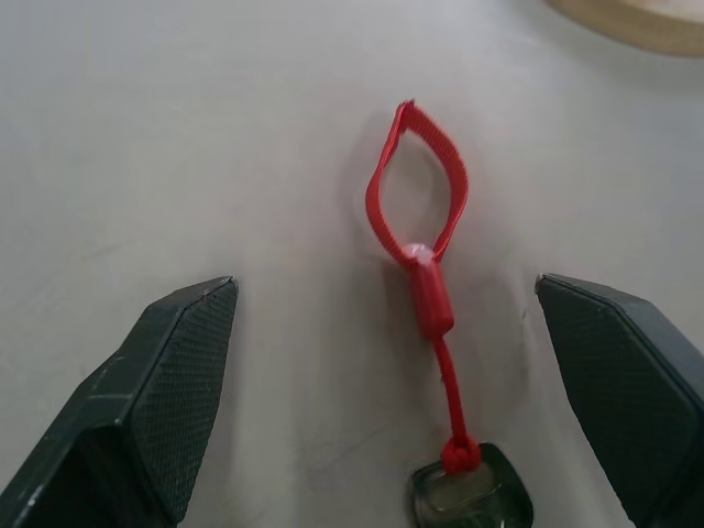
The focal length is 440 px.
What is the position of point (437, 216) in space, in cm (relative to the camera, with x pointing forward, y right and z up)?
(11.6, 2.3, 1.3)

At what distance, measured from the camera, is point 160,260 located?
0.350 feet

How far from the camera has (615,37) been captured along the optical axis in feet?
0.517

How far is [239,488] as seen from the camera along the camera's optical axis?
3.54 inches

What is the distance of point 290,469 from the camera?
0.092 m

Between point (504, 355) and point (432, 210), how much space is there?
42mm

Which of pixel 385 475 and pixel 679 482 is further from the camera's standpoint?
pixel 385 475

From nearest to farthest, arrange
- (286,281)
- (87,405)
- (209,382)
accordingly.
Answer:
(87,405) → (209,382) → (286,281)

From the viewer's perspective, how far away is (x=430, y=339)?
98mm

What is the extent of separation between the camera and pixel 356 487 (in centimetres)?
9.2

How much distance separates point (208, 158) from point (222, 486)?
82 mm

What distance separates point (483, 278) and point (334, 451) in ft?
0.182

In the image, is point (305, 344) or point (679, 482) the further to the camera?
point (305, 344)

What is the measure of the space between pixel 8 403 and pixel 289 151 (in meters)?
0.089

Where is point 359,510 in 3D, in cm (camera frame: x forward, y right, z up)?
(9.1, 0.1, -5.2)

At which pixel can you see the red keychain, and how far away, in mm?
[424,248], 105 mm

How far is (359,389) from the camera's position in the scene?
10.0 cm

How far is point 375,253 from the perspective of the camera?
0.366 ft
